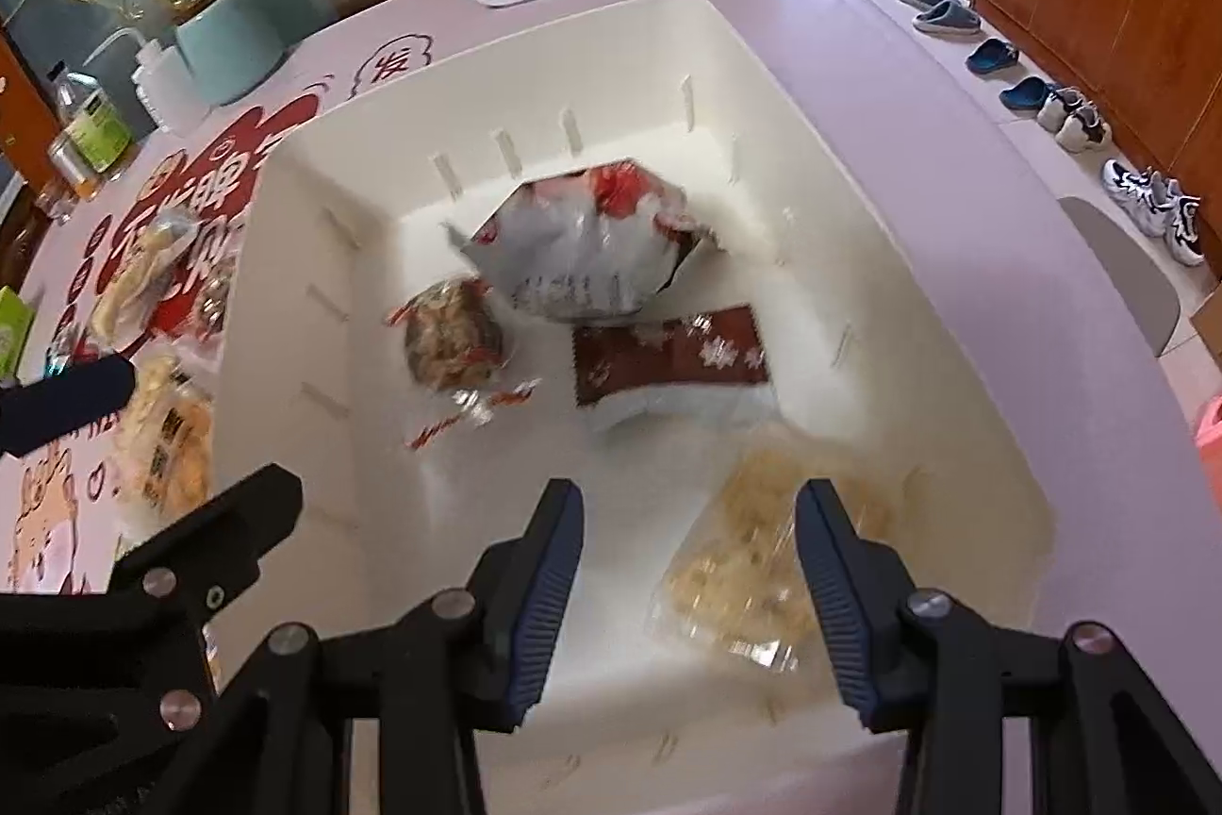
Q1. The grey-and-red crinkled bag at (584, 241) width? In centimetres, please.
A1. Approximately 8.2 cm

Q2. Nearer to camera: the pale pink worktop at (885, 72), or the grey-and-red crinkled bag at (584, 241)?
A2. The grey-and-red crinkled bag

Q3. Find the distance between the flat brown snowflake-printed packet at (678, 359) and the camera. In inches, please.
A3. Approximately 9.1 in

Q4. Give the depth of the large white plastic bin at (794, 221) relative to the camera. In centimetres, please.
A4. Approximately 23.4 cm

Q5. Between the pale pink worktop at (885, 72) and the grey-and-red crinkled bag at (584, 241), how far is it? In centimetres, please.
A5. Approximately 26.1 cm

